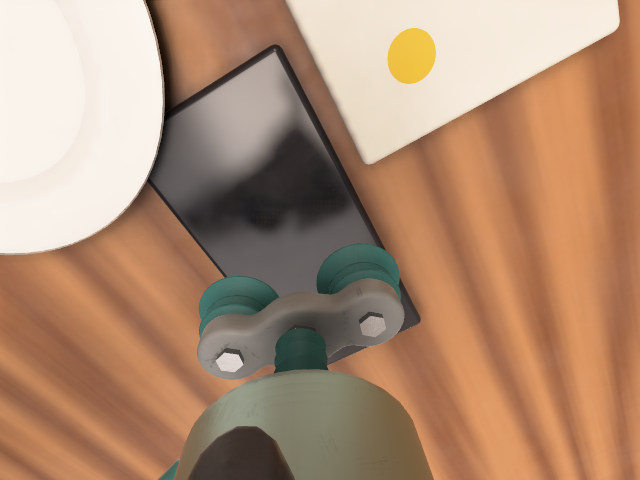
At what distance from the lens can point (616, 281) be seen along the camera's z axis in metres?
0.221

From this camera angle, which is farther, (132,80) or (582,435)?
(582,435)

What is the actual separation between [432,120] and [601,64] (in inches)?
3.48

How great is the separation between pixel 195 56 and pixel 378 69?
0.272 ft

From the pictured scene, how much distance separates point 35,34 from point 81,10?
0.085ft

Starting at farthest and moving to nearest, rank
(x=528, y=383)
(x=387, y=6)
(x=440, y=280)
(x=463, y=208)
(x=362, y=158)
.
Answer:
1. (x=528, y=383)
2. (x=440, y=280)
3. (x=463, y=208)
4. (x=362, y=158)
5. (x=387, y=6)

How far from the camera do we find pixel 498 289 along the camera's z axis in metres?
0.217

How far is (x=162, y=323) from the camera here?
210 millimetres

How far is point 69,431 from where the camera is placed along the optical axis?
245 millimetres

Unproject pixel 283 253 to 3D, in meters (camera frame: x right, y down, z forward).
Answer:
(-0.020, 0.008, 0.186)

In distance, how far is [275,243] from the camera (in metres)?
0.183

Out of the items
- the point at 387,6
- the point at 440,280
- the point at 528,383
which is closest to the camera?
the point at 387,6

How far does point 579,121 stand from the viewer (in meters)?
0.174

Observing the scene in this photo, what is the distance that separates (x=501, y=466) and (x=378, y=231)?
27.1cm

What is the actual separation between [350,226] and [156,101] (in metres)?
0.109

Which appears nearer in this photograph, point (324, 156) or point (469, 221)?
point (324, 156)

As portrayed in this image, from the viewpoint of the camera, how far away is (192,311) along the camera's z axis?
0.682 ft

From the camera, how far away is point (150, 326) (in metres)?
0.211

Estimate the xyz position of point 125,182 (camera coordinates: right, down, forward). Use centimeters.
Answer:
(-9.3, -2.8, 15.9)

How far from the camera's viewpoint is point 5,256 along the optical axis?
0.184 meters

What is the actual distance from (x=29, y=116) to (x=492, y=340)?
29.7 cm

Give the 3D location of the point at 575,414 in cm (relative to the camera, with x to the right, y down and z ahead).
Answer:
(21.3, 14.6, 27.7)

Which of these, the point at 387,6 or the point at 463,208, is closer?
the point at 387,6
